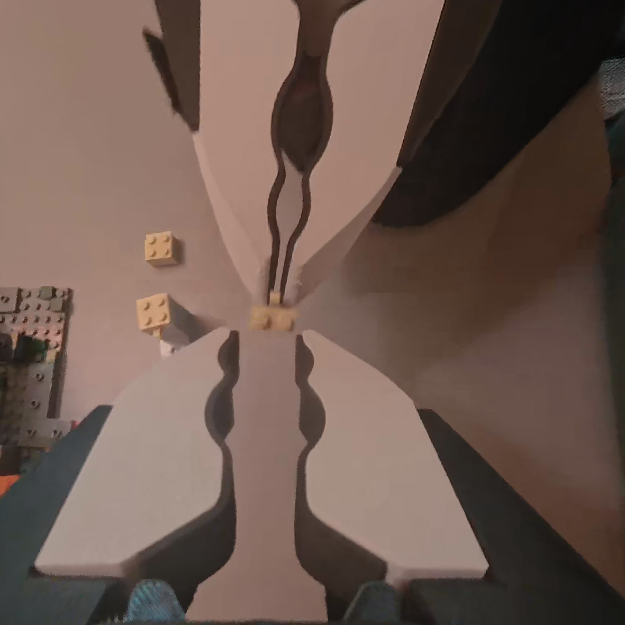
how far between the small tan brick assembly at [272, 318] and point [470, 234]
[a] 6.5 cm
[b] 3.0 cm
[c] 14.1 cm
c
Distance between point [304, 4] and point [620, 177] please
[a] 10.4 cm
[b] 18.0 cm
[c] 6.0 cm
[d] 31.2 cm
b
is the small tan brick assembly at [272, 318] further away than 8 cm from cam
[a] No
[b] Yes
b
For this photo, is point [213, 391] or point [323, 8] closer to the camera?
[a] point [213, 391]
[b] point [323, 8]
a
Which is further into the scene, point [37, 518] or point [620, 177]?
[a] point [620, 177]
[b] point [37, 518]
a
